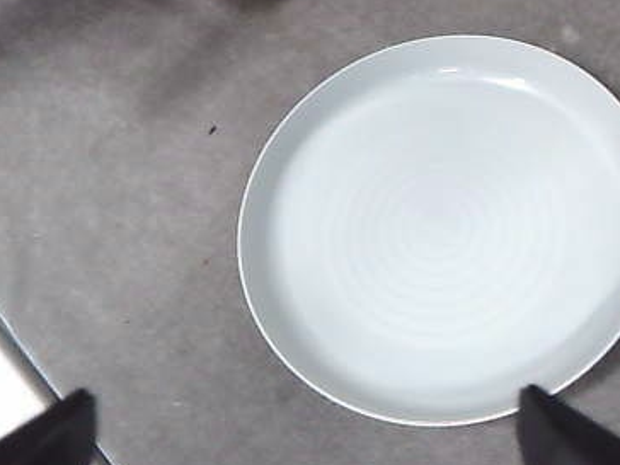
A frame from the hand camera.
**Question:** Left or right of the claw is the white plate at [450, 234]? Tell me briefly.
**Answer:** Right, that's it.

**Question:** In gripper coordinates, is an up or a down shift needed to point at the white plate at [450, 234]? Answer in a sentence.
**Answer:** You'd move down.

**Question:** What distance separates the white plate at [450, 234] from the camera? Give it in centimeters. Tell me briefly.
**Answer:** Somewhere near 34.9 centimeters.

